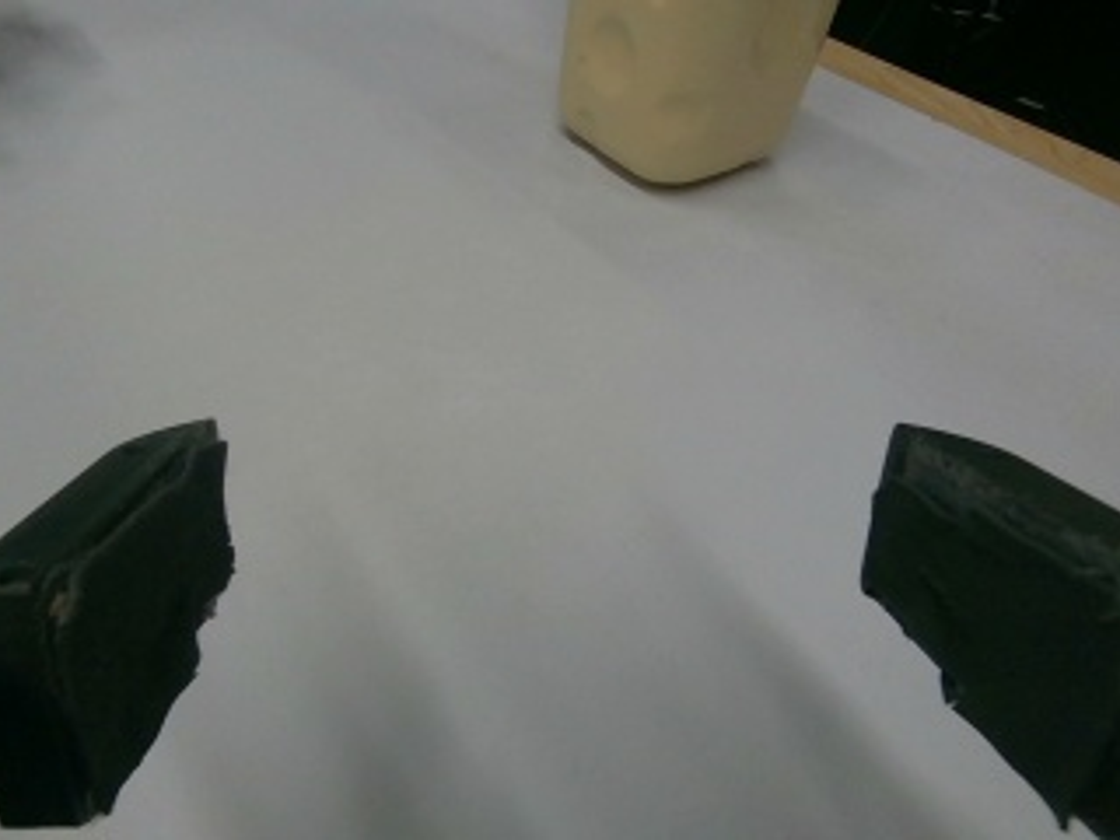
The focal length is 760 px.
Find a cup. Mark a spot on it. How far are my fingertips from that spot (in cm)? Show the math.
Where the fingertips would meet: at (527, 477), depth: about 11.2 cm
Cup: at (687, 89), depth: about 28.0 cm
Forward = object depth - fingertip depth = 28.0 - 11.2 = 16.8 cm
Right of the fingertips: about 7.3 cm
Down from the fingertips: about -13.2 cm
Straight-line distance = sqrt(forward^2 + right^2 + down^2) = sqrt(16.8^2 + 7.3^2 + (-13.2)^2) = 22.6 cm
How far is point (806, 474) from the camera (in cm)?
21.8
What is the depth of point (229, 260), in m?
0.274
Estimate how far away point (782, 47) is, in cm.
28.6
